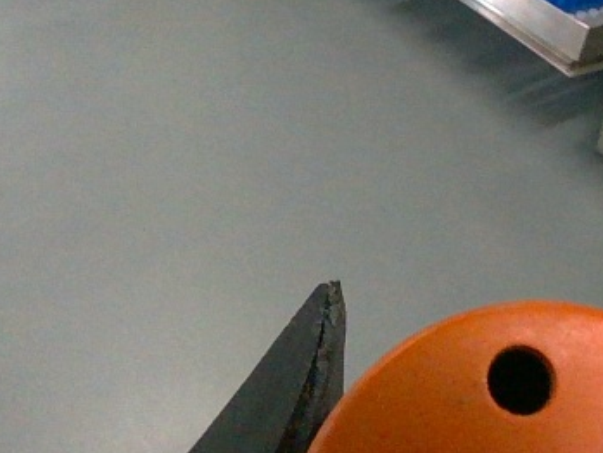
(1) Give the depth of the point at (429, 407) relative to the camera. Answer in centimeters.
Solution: Measured from the camera, the point at (429, 407) is 6.5 centimeters away.
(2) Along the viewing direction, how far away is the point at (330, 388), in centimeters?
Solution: The point at (330, 388) lies at roughly 8.8 centimeters from the camera.
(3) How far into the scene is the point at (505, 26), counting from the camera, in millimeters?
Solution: Measured from the camera, the point at (505, 26) is 1349 millimeters away.
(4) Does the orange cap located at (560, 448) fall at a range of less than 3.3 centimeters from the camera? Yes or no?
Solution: no
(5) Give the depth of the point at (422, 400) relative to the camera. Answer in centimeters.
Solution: In camera coordinates, the point at (422, 400) has a depth of 6.6 centimeters.
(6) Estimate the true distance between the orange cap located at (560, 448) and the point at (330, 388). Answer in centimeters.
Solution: The straight-line distance between the orange cap located at (560, 448) and the point at (330, 388) is 3.2 centimeters.
